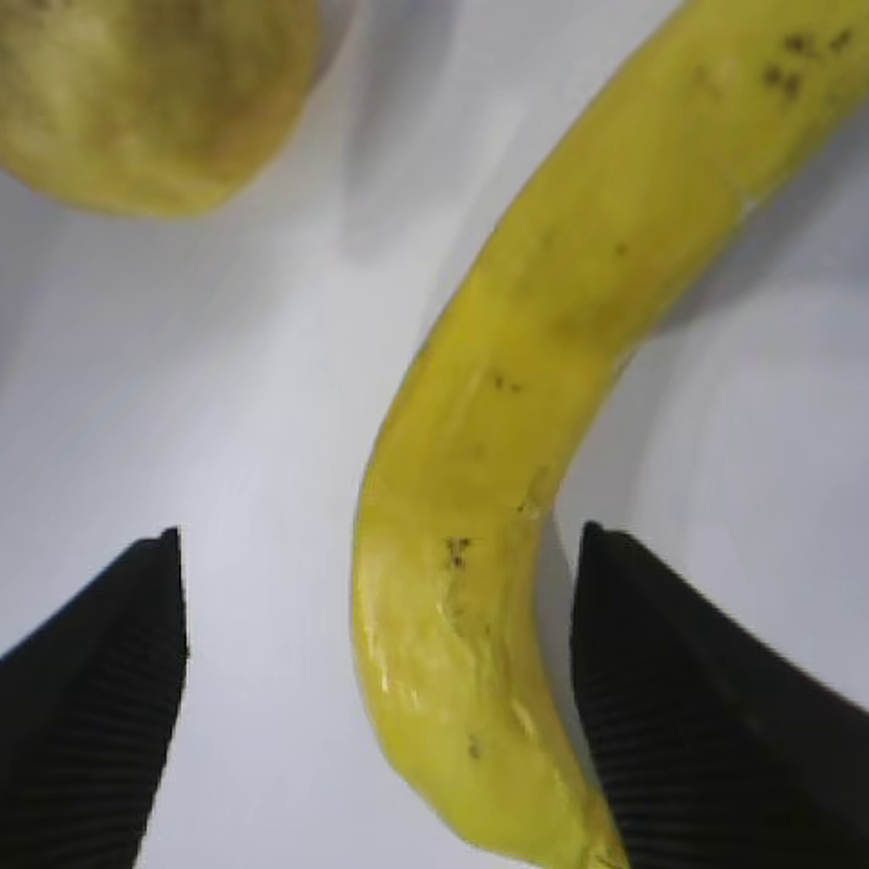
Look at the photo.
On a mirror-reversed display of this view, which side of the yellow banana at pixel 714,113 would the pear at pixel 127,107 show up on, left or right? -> right
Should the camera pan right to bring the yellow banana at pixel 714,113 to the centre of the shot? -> yes
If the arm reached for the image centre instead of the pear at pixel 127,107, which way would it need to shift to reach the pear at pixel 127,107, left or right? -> left
